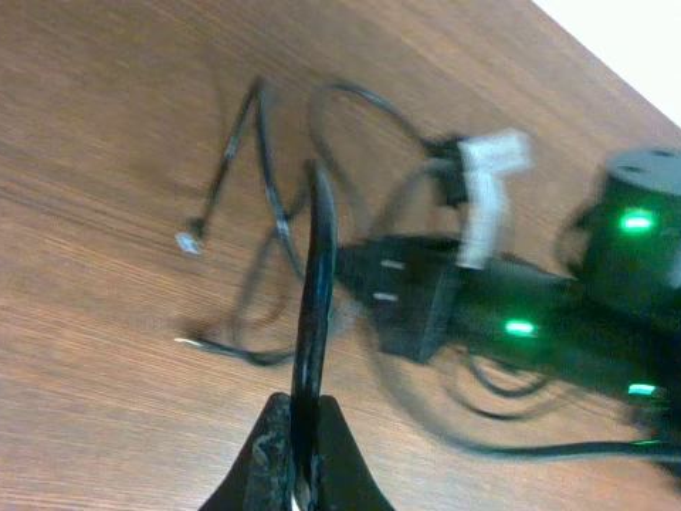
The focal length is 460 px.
<question>farther from camera: point (302, 98) than point (189, 246)?
[A] No [B] Yes</question>
<answer>[B]</answer>
<question>Looking at this photo, is point (531, 111) or point (94, 406) farther from where the picture was taken?
[A] point (531, 111) [B] point (94, 406)</question>
<answer>[A]</answer>
<question>Is point (555, 437) or point (285, 234) the nearer one?
[A] point (285, 234) [B] point (555, 437)</question>
<answer>[A]</answer>
<question>Estimate, in the real 3D scene, the distance from point (302, 98) to point (189, 246).
[A] 0.108 m [B] 0.158 m</question>
<answer>[B]</answer>
